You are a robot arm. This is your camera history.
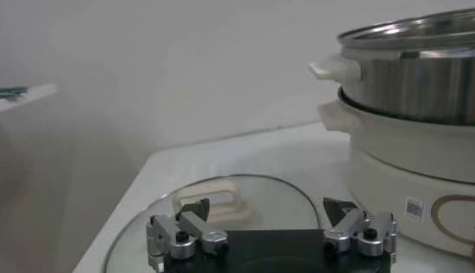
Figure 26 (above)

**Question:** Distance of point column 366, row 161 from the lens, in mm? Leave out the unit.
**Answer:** 323

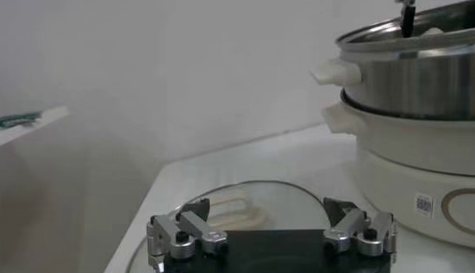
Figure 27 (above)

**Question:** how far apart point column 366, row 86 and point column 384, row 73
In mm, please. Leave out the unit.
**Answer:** 33

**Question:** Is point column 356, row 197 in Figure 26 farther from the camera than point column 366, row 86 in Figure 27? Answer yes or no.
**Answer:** Yes

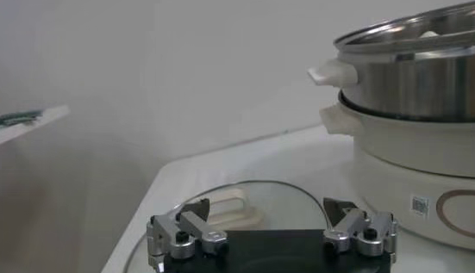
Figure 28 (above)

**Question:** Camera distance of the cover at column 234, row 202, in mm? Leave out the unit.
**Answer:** 375

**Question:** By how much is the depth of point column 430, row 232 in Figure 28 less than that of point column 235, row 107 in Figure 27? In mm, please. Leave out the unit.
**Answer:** 400

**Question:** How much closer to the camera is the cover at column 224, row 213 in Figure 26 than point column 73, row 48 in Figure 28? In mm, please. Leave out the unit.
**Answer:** 275

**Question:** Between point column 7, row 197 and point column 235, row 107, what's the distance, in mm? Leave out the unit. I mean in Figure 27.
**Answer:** 618

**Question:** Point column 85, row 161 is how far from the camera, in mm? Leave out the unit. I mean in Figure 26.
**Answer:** 715

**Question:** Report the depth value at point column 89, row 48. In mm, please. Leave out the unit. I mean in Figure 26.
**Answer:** 625

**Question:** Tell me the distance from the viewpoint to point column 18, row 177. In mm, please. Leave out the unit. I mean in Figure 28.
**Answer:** 730

